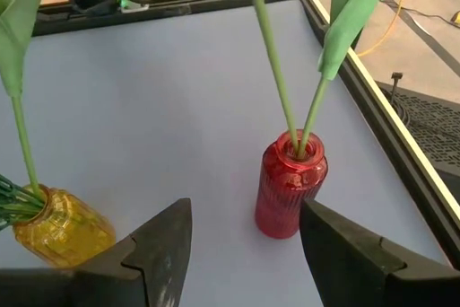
If this photo were placed immediately to the left of another photo, would the yellow vase located at x=64, y=229 be closer to the join than to this photo's outer edge?

no

Is pulling the red vase located at x=288, y=184 to the right in the photo a way to move it away from the yellow vase located at x=64, y=229?

yes

